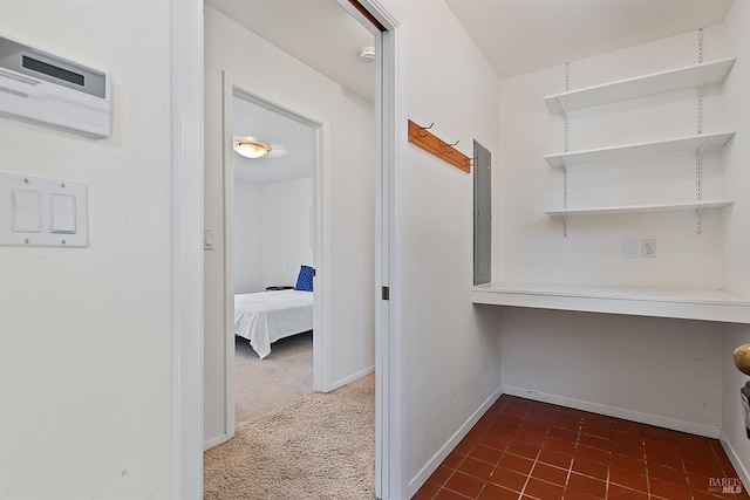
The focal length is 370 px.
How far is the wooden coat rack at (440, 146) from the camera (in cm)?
201.0
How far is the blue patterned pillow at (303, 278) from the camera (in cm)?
560.9
